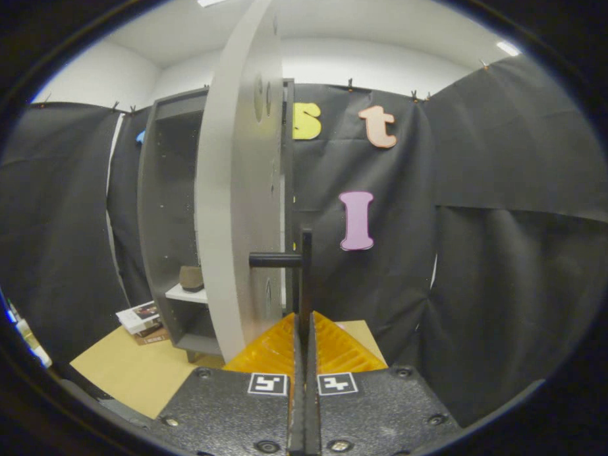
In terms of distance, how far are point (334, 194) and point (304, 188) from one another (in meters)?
0.139

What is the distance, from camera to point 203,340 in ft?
1.755

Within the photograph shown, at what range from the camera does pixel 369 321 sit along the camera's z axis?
998mm

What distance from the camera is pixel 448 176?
2.755 ft

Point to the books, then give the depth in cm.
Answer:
[141, 319], 56.8 cm

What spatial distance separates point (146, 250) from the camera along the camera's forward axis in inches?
17.04

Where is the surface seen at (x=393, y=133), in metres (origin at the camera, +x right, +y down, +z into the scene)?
(0.469, -0.568, 0.932)

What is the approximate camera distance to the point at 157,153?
0.456m

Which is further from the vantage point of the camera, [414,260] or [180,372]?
[414,260]

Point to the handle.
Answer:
[304, 282]

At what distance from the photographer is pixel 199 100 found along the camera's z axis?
0.394 m

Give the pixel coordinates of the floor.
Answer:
(136, 368)

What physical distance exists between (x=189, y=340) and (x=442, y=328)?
1123mm

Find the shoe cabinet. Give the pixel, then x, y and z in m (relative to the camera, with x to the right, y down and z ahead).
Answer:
(162,209), at (-0.409, -0.062, 0.512)

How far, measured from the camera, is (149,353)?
49.0cm

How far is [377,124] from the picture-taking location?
0.926m

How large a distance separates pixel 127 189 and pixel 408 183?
5.037ft

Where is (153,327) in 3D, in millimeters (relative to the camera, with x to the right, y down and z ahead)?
(-599, 452, 591)

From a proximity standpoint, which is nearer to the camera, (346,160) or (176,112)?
(176,112)

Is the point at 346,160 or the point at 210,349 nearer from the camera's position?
the point at 210,349

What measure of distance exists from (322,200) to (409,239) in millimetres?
484
